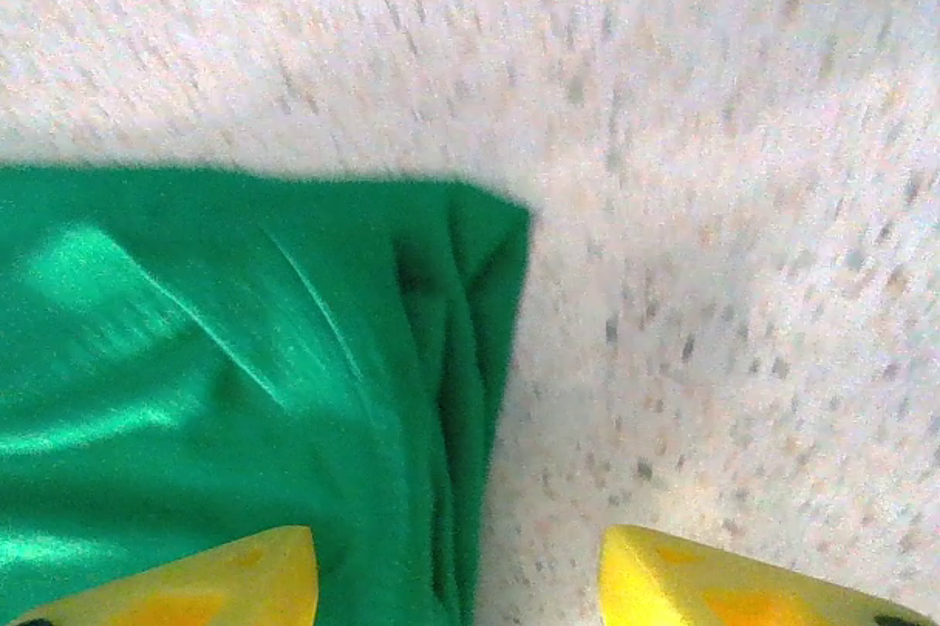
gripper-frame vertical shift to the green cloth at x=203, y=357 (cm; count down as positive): -1.4
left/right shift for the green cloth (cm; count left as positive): 5.0
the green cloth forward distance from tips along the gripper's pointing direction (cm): 3.8
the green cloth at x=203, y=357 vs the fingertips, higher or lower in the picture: higher
